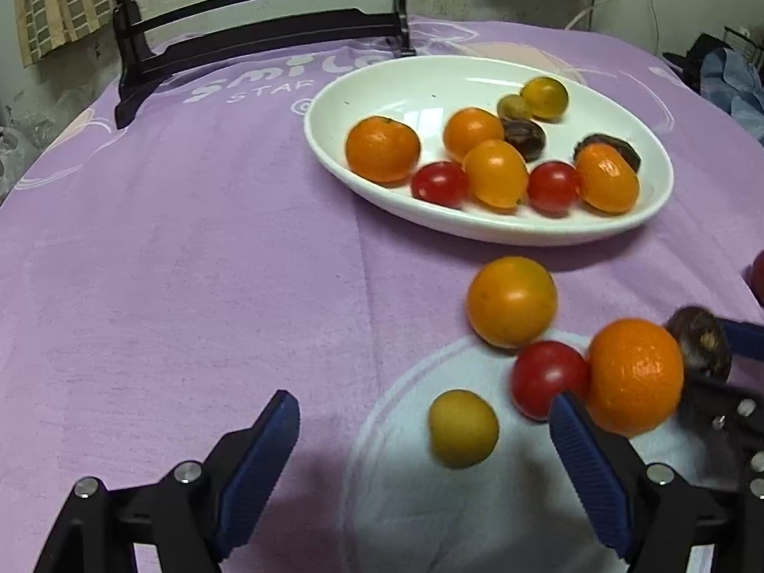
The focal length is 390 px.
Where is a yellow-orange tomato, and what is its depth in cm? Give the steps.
Pixel: (494, 167)
Edge pixels: (485, 141), (509, 209)
Apparent size = √((509 - 485)² + (209 - 141)²) = 72 px
True size ≈ 3.9 cm
Depth = focal length × true size / apparent size = 390 × 3.9 / 72 = 21.1 cm
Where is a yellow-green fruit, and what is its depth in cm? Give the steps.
Pixel: (462, 421)
Edge pixels: (429, 429), (498, 429)
Apparent size = 498 - 429 = 69 px
True size ≈ 2.4 cm
Depth = focal length × true size / apparent size = 390 × 2.4 / 69 = 13.6 cm
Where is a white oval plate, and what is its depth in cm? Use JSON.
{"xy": [420, 92], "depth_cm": 31.2}
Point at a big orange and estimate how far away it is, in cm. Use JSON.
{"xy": [635, 359], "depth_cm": 12.1}
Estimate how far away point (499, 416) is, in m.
0.146
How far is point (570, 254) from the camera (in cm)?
20.3
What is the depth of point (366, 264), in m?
0.191
